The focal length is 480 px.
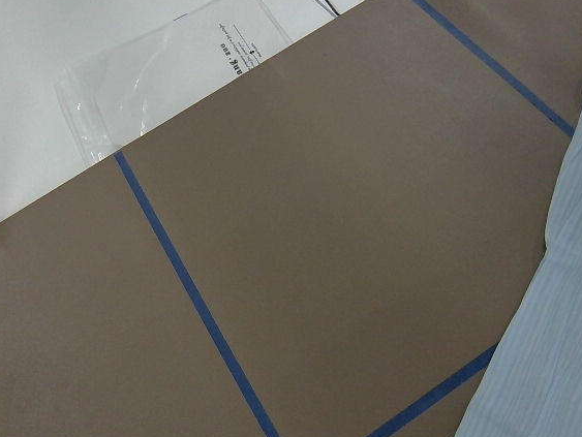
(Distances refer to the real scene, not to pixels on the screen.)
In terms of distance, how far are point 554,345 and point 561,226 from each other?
0.110 metres

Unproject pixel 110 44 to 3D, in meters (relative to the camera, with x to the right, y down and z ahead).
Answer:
(-0.292, -0.280, 0.770)

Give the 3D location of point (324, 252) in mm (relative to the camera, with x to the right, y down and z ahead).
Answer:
(32, 33, 472)

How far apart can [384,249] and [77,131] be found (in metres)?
0.502

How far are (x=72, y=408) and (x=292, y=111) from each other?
1.229ft

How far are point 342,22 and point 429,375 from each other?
1.355 feet

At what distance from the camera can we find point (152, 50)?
75.2 centimetres

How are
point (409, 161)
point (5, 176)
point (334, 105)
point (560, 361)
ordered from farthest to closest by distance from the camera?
1. point (5, 176)
2. point (334, 105)
3. point (409, 161)
4. point (560, 361)

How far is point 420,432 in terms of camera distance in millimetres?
399

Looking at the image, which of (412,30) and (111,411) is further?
(412,30)

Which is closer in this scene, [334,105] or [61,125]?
[334,105]

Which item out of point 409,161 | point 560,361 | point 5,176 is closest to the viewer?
point 560,361

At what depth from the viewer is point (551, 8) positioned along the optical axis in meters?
0.544

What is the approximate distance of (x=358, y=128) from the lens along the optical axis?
0.521 metres

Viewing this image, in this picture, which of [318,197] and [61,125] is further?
[61,125]

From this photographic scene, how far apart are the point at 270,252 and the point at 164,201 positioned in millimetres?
134

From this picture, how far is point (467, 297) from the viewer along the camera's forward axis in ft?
1.427

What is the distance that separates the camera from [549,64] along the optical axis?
0.516 meters

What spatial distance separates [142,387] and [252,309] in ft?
0.407

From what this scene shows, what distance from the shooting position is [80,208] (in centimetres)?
53.4

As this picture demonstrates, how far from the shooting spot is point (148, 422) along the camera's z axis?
0.434 meters

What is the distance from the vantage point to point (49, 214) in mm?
537

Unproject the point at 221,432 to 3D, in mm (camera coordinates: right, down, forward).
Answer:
(-60, 187, 422)
